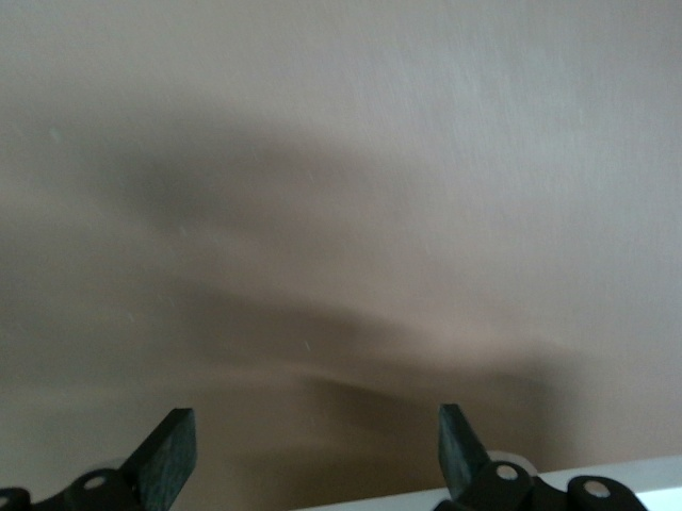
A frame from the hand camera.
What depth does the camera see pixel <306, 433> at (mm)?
The camera is 220 mm from pixel <306, 433>.

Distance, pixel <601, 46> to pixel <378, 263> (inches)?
About 5 in apart.

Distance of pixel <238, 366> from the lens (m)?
It's roughly 0.21 m from the lens.

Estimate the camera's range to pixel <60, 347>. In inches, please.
Depth: 8 in.

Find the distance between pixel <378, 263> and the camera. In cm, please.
The depth is 19 cm.

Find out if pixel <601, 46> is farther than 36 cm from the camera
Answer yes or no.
no

